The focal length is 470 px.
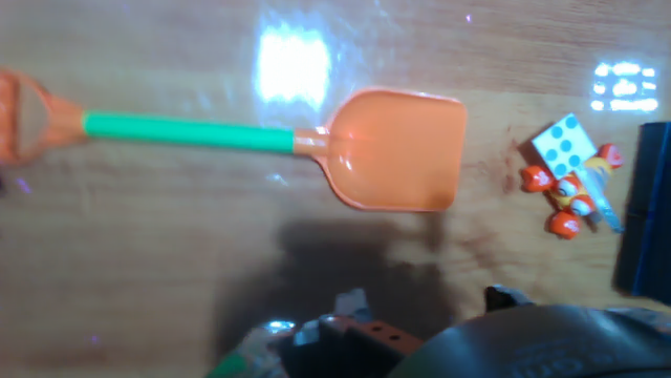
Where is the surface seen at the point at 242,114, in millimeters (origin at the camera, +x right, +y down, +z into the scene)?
(-86, -66, 408)

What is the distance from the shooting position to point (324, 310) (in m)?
0.43

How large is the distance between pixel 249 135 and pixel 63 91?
16.1 centimetres

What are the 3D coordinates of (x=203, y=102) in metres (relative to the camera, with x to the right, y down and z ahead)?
(-0.118, -0.076, 0.404)

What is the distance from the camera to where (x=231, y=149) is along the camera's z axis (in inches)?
16.14

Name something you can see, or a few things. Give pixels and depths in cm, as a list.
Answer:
- shovel (315, 143): 38.3 cm

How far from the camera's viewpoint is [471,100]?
422 millimetres

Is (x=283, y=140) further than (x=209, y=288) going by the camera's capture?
No

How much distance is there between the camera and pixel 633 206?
436mm

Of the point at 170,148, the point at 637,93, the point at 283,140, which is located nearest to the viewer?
the point at 283,140

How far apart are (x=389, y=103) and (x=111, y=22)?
23.8 centimetres

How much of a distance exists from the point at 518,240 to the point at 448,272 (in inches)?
2.81

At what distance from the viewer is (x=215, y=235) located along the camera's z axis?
1.368 feet

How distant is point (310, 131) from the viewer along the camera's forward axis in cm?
38.5

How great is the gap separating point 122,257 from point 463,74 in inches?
13.31

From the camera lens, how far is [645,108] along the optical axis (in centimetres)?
43.5

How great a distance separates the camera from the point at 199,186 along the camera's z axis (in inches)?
16.19

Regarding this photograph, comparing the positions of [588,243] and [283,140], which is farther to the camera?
[588,243]
